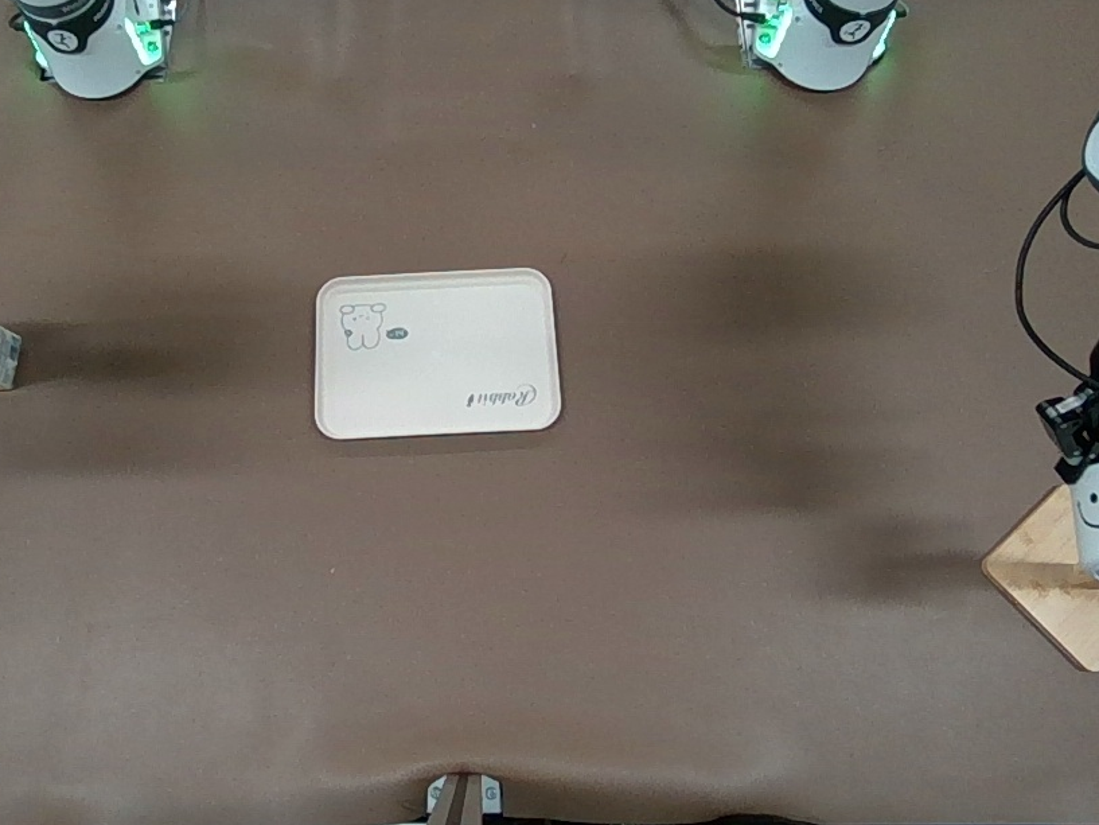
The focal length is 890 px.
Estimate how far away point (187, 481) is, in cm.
108.5
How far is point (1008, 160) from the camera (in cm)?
122.2
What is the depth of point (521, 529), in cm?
105.5
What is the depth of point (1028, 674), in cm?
99.0
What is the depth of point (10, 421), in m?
1.120
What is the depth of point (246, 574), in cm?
104.4
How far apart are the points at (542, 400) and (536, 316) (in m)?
0.114
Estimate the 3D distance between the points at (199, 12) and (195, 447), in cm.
68.0
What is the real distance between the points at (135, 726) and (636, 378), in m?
0.714
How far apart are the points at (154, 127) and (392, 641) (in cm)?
79.0
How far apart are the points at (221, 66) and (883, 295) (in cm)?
97.4
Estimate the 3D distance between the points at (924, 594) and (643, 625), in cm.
32.6
